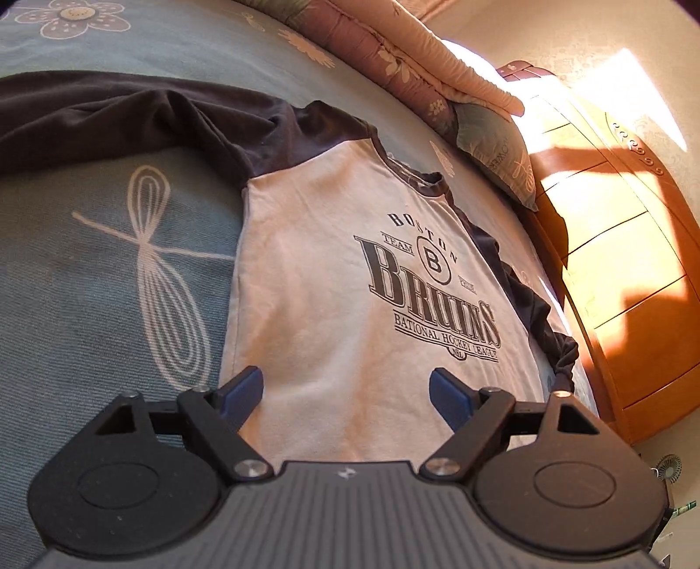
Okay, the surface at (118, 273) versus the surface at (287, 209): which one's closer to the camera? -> the surface at (118, 273)
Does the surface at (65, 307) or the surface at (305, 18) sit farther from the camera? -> the surface at (305, 18)
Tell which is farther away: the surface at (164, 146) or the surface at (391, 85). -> the surface at (391, 85)
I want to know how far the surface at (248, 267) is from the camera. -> 17.5 centimeters
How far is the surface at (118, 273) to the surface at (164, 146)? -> 10.2 centimeters
